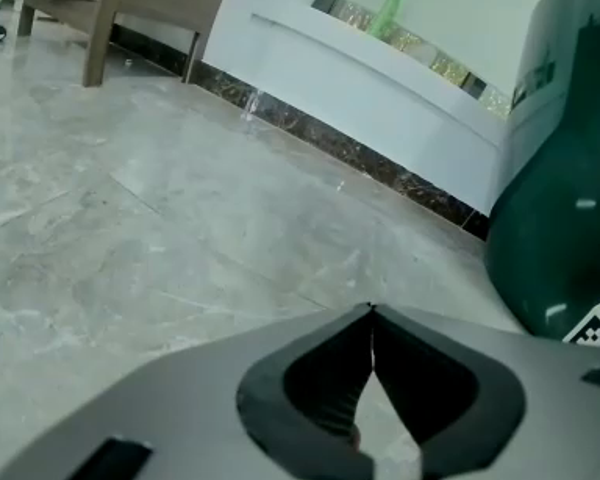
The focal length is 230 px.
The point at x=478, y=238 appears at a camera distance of 79.1 centimeters.
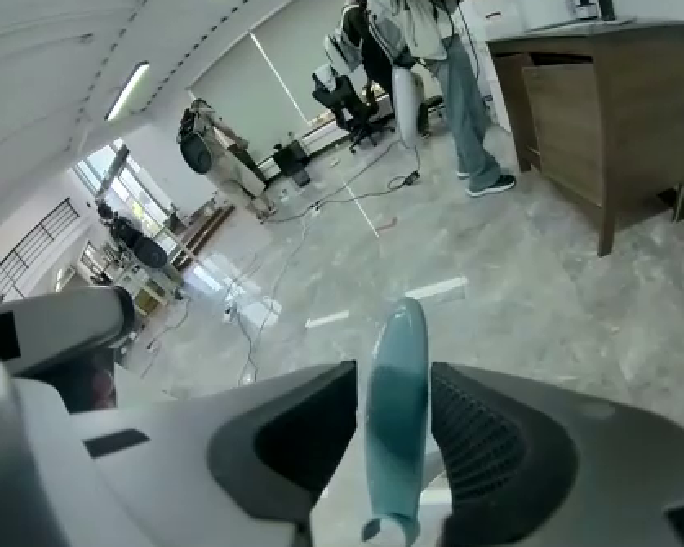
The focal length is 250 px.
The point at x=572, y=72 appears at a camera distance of 35.9 centimeters.
